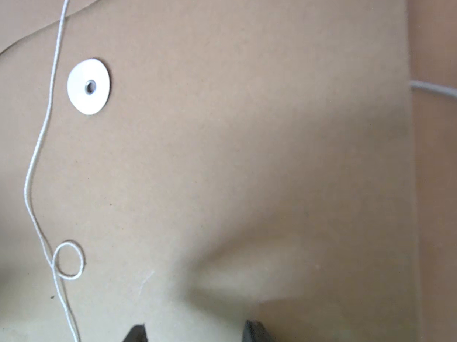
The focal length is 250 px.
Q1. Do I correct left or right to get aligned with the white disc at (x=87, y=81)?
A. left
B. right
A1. A.

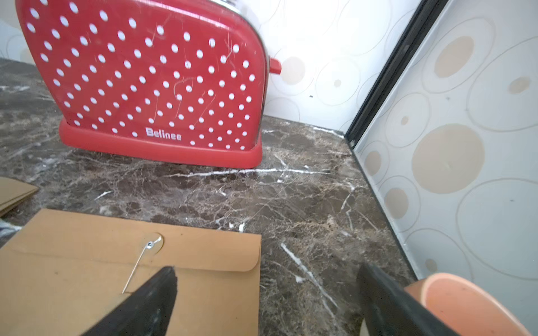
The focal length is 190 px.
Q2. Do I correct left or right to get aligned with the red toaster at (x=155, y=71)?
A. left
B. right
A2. A.

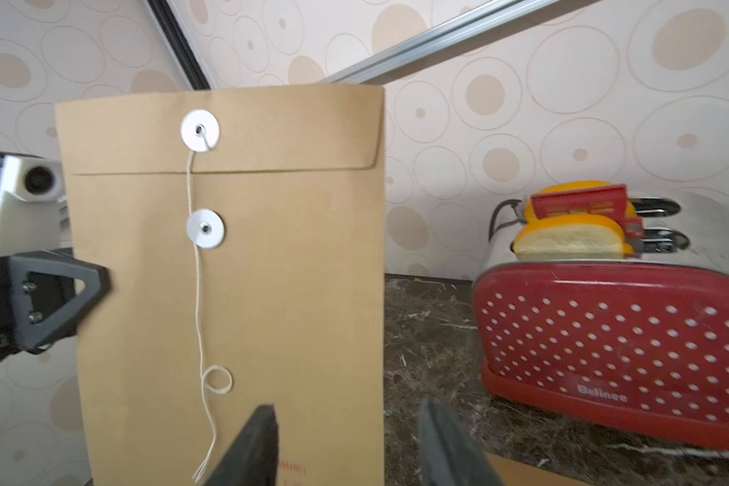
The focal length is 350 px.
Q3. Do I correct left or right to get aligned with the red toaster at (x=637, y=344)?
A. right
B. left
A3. A.

